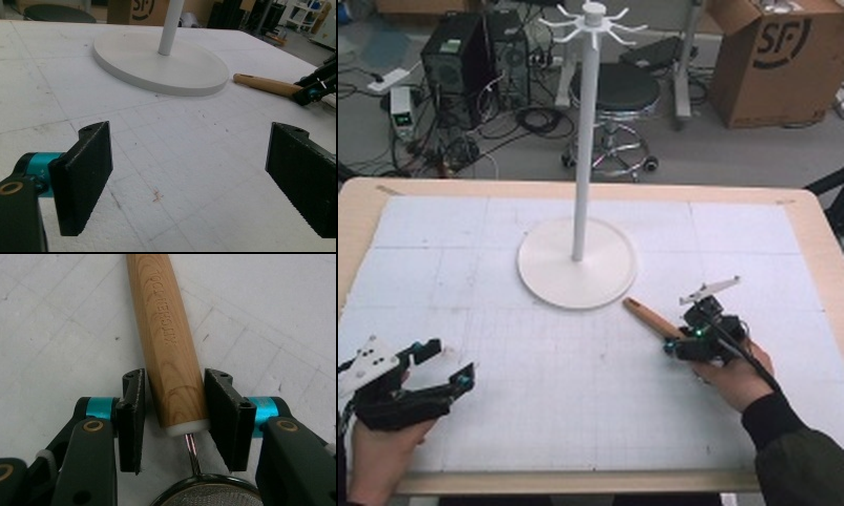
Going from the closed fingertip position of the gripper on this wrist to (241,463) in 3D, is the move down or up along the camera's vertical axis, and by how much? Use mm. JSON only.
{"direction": "down", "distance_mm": 21}

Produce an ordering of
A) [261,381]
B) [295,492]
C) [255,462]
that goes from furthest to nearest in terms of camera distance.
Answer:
[261,381], [255,462], [295,492]

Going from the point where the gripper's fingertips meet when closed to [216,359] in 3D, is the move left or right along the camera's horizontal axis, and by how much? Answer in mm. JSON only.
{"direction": "right", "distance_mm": 23}

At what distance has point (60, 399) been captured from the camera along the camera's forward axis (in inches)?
4.15

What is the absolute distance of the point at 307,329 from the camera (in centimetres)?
11.7

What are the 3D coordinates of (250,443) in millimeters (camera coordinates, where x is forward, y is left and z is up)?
(73, -25, -20)

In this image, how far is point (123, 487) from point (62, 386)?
0.055 m

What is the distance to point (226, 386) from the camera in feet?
0.260

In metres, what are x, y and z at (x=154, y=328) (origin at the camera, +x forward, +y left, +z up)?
(0.106, 0.007, 0.024)

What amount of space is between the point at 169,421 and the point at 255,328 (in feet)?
0.216

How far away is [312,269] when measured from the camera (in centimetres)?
12.6

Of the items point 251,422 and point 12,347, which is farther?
point 12,347

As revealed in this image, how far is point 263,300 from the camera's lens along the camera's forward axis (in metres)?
0.120

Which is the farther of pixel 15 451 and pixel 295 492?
pixel 15 451

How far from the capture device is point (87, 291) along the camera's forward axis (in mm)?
120

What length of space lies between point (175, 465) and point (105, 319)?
0.259ft

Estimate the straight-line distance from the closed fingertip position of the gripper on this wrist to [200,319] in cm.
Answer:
4.0

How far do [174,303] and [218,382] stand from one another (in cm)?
4.9

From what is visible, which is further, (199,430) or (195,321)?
(195,321)

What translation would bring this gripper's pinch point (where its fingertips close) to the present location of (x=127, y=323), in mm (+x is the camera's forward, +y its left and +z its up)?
(3, 21, 35)

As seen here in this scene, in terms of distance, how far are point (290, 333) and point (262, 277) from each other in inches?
1.32

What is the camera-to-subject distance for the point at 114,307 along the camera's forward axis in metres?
0.118

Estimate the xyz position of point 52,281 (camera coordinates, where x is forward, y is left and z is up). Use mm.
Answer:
(121, 64, 55)

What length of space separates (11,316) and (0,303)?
1.1cm

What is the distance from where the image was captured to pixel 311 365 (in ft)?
0.368

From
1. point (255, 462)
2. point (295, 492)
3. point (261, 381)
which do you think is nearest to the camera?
point (295, 492)

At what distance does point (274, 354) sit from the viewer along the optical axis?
11.3cm
